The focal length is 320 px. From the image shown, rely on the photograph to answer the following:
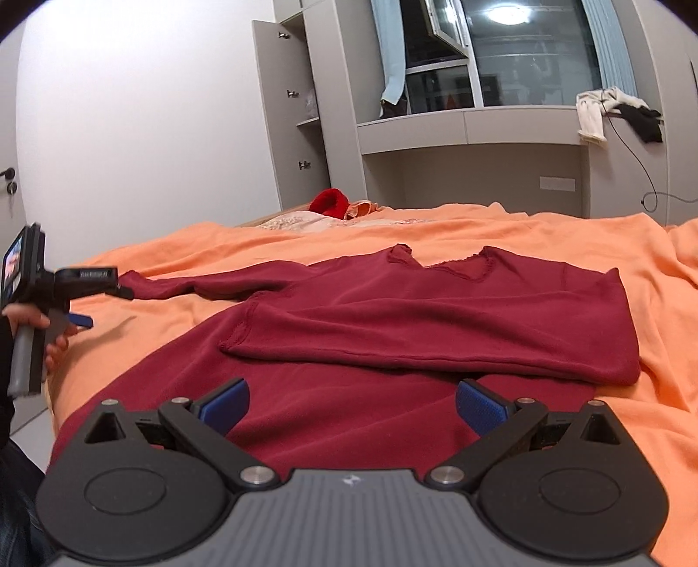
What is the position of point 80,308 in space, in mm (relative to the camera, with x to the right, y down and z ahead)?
(-522, 11, 450)

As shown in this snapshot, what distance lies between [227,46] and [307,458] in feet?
7.754

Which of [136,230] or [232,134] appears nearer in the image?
[136,230]

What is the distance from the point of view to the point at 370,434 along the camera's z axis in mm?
157

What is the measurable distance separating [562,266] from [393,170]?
208.9cm

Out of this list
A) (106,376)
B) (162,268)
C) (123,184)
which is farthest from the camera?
(123,184)

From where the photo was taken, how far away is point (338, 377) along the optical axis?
226 mm

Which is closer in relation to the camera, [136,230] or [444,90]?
[136,230]

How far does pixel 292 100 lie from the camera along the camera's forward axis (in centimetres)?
201.0

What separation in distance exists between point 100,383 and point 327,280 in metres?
0.308

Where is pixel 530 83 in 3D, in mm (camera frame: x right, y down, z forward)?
(1328, -1649, 1738)

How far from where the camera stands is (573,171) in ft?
5.341

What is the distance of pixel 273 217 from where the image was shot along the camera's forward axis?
4.133 feet

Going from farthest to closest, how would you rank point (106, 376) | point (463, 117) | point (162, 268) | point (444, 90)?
point (444, 90) → point (463, 117) → point (162, 268) → point (106, 376)

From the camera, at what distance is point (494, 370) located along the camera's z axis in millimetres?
202

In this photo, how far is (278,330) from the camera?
0.980 feet

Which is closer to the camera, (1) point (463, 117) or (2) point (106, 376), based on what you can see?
(2) point (106, 376)

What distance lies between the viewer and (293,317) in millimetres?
303

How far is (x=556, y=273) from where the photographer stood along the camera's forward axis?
32.2 centimetres

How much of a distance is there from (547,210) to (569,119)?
785mm

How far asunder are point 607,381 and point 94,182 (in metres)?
1.867

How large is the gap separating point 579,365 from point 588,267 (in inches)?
9.69

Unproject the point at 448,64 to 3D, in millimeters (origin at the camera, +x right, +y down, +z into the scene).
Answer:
(713, -1800, 1872)
